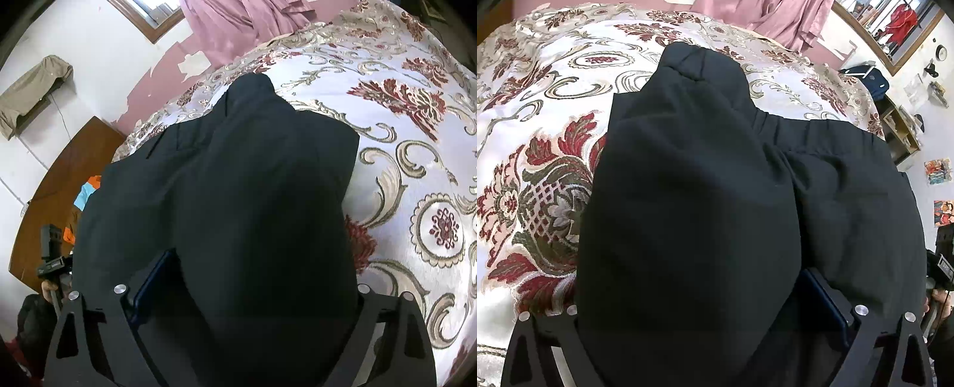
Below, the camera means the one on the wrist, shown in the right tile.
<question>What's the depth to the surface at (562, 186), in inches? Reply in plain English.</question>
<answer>The depth is 3.9 in.</answer>
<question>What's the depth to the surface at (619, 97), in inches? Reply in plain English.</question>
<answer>The depth is 5.9 in.</answer>
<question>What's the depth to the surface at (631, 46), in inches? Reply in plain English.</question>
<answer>The depth is 8.9 in.</answer>
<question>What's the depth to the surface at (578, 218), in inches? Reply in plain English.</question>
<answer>The depth is 3.9 in.</answer>
